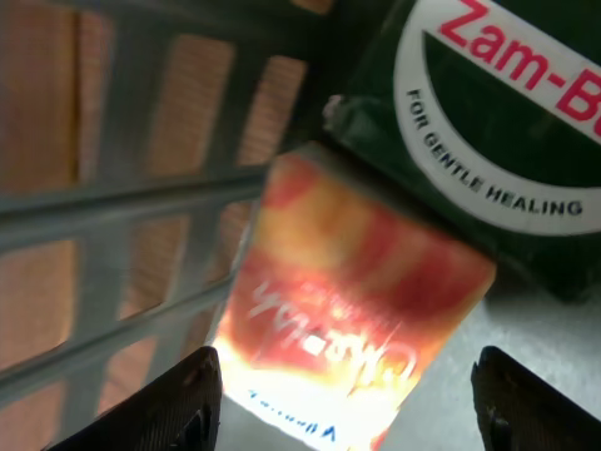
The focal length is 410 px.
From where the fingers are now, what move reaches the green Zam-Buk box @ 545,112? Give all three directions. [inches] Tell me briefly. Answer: It's 1.4 in to the right, 2.3 in up and 0.0 in back.
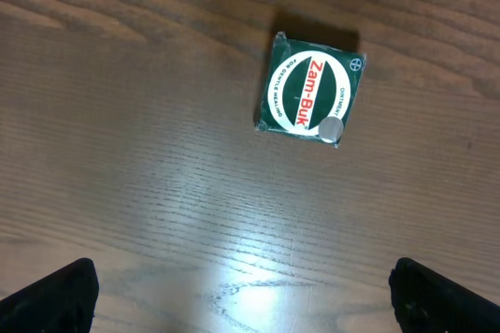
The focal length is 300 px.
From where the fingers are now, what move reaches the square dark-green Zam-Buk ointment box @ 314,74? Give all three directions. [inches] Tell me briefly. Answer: It's 1.9 in to the right, 1.6 in up and 5.4 in forward.
